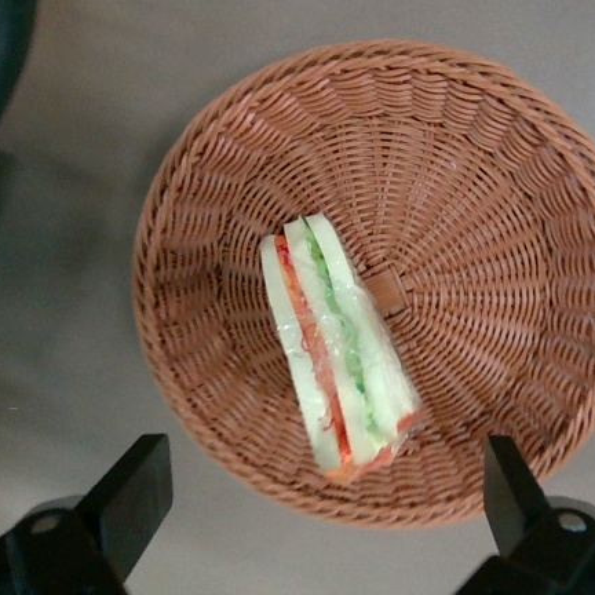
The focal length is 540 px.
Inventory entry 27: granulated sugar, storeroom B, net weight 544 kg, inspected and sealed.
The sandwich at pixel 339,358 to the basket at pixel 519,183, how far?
0.154 m.
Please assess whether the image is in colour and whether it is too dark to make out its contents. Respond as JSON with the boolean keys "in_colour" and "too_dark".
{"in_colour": true, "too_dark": false}
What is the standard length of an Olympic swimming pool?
An Olympic swimming pool is 50 metres long.
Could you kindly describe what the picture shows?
The picture shows a wrapped sandwich lying in a round, brown woven basket on a grey surface, with two black gripper fingers visible at the lower edge.
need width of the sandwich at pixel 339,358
0.057 m.
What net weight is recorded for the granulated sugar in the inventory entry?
The recorded net weight of the granulated sugar is 544 kg.
